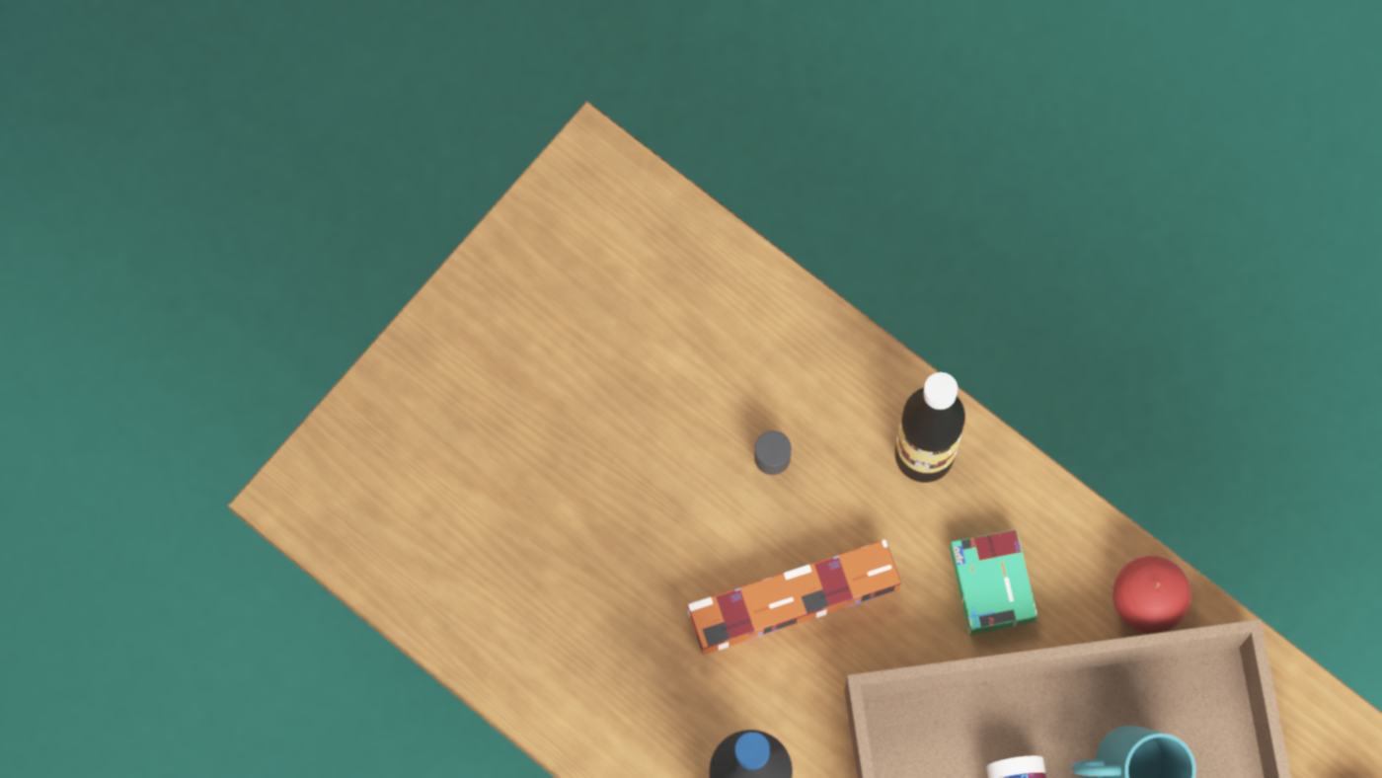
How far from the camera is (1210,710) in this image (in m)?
2.994

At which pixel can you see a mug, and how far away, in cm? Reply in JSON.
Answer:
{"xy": [1139, 755], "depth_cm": 296.1}

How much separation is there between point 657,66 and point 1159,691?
4.284ft

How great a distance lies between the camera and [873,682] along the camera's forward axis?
115.39 inches

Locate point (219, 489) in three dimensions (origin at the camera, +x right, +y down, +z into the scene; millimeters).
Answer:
(-585, 124, 3819)

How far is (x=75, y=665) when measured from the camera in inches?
147.92

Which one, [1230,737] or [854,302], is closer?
[1230,737]

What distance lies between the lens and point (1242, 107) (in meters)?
3.953

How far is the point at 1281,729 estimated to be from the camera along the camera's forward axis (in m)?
2.916

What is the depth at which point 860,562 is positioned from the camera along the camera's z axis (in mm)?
3004

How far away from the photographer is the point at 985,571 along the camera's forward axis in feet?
9.872

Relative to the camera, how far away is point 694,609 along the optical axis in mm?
2992

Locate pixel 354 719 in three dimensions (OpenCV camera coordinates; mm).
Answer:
(-408, 401, 3736)

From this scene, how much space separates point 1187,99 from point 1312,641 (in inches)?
28.33

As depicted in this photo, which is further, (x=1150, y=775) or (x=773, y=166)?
(x=773, y=166)

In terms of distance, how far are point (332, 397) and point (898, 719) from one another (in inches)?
25.65

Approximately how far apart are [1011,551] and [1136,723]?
0.206 meters

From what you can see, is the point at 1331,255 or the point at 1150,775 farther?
the point at 1331,255
